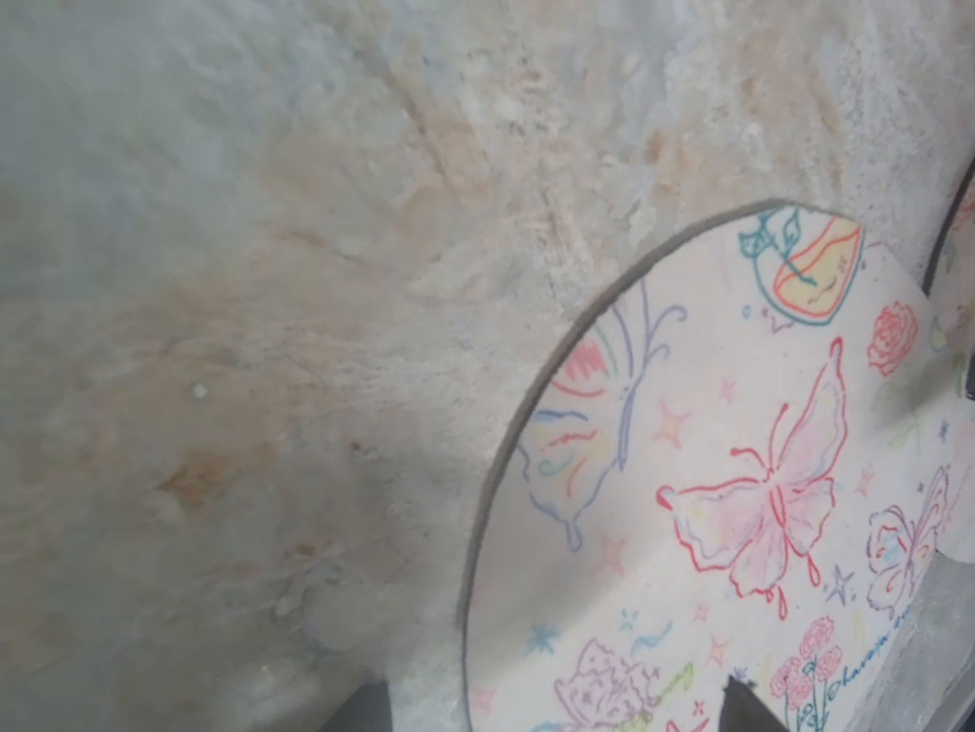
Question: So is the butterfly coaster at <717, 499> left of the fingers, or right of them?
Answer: Right.

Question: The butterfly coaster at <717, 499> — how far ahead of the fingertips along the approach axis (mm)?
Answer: 37 mm.

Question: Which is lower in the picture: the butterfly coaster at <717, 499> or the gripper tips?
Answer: The gripper tips.

